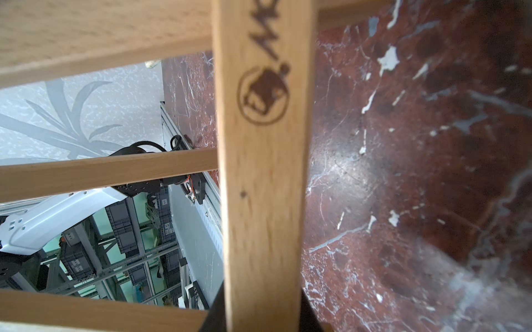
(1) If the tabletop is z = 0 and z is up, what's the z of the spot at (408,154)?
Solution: Its height is 0.0 cm.
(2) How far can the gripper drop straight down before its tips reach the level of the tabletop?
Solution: I'd estimate 7.2 cm.
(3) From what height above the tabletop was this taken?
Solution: It's 11.5 cm up.
